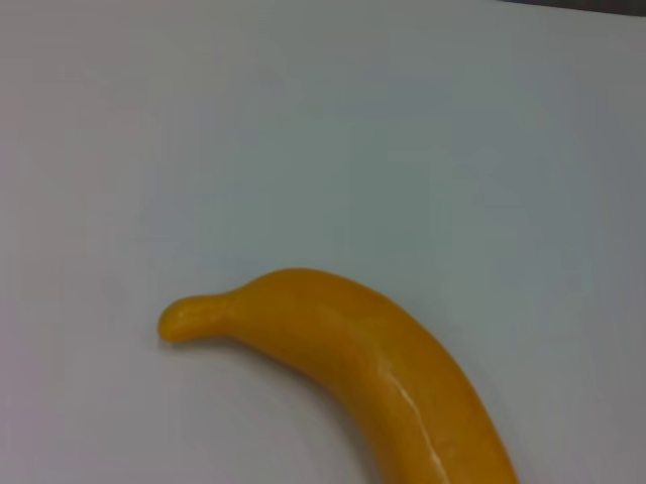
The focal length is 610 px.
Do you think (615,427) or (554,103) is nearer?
(615,427)

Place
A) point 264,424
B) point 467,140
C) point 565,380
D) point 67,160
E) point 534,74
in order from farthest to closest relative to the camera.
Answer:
point 534,74
point 467,140
point 67,160
point 565,380
point 264,424

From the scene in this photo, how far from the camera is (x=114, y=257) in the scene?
246 millimetres

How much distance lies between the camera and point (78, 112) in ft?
1.027

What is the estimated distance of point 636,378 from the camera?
0.762 feet

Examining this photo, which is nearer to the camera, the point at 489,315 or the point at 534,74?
the point at 489,315

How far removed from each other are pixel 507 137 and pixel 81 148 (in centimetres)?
21.6

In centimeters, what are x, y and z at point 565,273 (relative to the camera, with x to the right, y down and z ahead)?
(10.7, 1.3, 26.6)

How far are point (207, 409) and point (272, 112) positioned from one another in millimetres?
177

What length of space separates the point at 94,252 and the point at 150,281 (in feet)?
0.095

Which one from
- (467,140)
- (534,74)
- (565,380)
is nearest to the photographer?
(565,380)

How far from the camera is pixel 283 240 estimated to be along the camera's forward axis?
0.264 meters

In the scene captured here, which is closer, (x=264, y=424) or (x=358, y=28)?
(x=264, y=424)

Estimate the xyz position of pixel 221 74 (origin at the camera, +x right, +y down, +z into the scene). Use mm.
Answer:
(-53, -96, 348)

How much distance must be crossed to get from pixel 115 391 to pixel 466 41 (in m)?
0.307

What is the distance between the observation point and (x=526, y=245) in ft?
0.906

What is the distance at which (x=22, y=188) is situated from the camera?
0.890 ft

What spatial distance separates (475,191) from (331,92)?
0.102 meters

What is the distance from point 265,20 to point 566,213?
0.220 metres

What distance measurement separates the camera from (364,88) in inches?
13.78

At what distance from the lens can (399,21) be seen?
1.329 feet

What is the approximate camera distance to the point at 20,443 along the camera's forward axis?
0.189 metres

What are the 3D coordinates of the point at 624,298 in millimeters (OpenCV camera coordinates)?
(128, 23, 259)
